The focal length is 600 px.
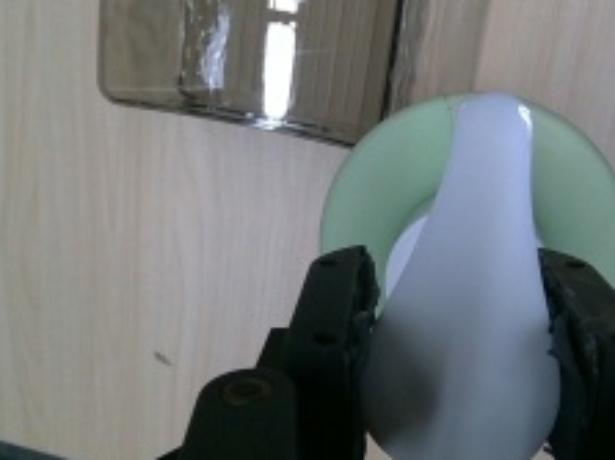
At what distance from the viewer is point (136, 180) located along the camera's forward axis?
43.5 centimetres

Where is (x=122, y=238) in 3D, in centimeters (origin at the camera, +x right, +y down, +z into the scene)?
(-12.9, 0.7, 44.9)

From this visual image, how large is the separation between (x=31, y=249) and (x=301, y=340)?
44.3cm

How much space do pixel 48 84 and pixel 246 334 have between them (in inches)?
8.56

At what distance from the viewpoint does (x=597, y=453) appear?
75 mm

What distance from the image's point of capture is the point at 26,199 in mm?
468

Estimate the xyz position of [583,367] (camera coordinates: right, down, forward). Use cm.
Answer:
(3.8, 1.9, 7.8)

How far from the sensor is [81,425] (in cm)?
49.8

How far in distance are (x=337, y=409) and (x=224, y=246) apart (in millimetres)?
349

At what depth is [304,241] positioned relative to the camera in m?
0.40

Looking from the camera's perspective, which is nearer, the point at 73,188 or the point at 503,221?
the point at 503,221

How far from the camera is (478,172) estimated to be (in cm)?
11.7

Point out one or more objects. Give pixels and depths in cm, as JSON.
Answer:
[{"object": "basket", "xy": [252, 26], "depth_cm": 38.2}, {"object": "pump", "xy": [472, 309], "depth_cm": 9.1}]

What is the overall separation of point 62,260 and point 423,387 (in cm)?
42.8

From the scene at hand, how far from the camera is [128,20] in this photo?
347mm

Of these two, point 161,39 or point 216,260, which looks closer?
point 161,39

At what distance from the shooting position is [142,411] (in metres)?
0.48
